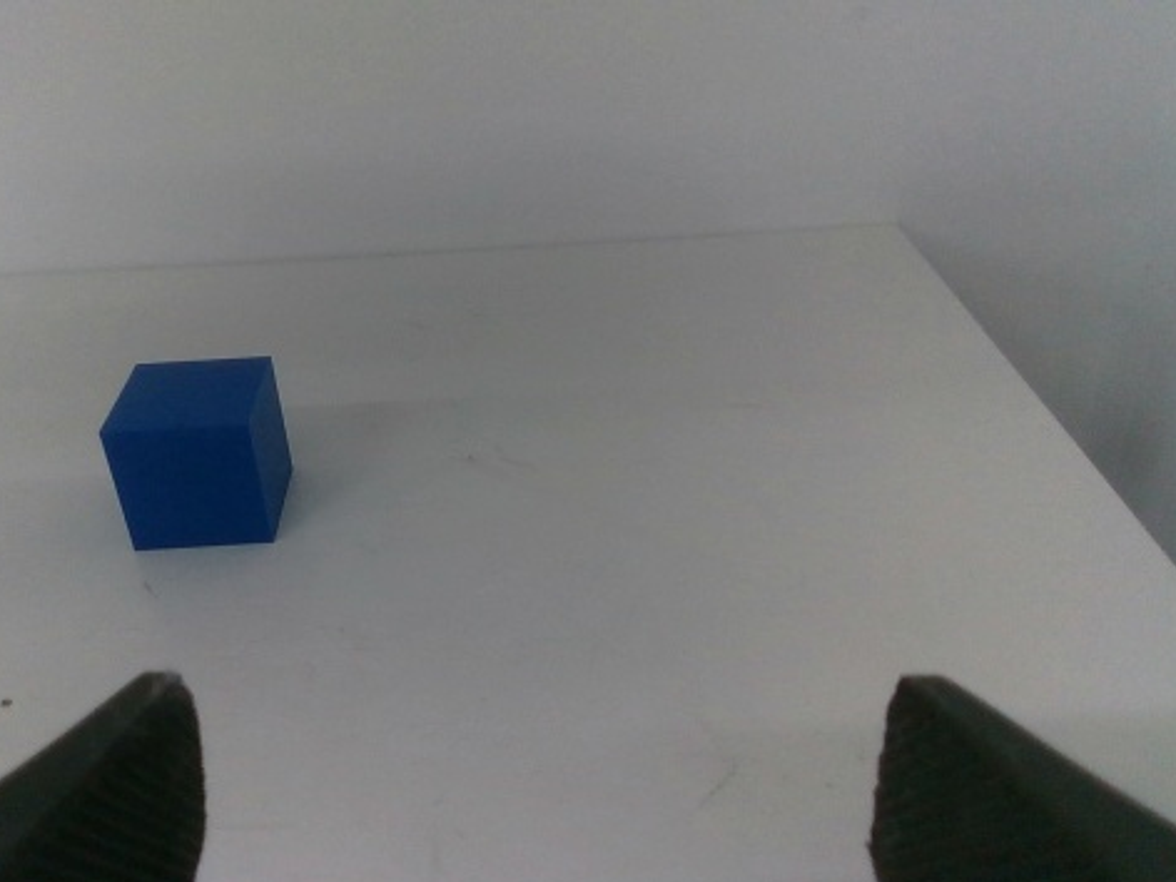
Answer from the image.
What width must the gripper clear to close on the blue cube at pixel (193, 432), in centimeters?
I'd say 6.7 centimeters.
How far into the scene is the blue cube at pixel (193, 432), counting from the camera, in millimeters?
It's 382 millimeters away.
